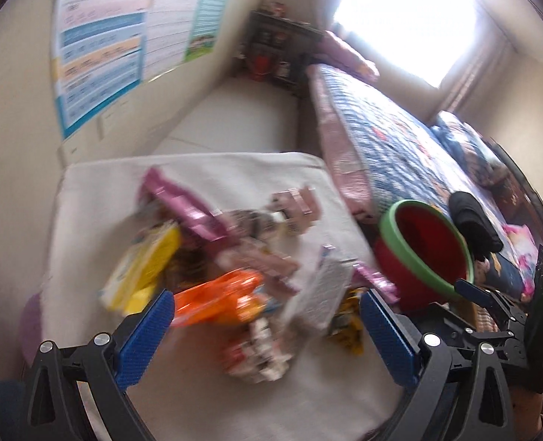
* **the spot at pixel x=378, y=94 z distance from camera:** 1.49 meters
* **the spot at pixel x=261, y=117 or the spot at pixel x=411, y=155 nearer camera:** the spot at pixel x=411, y=155
* **camera range to the spot at pixel x=253, y=145:** 1.28 meters
* **camera range to the spot at pixel x=325, y=293:** 0.26 meters
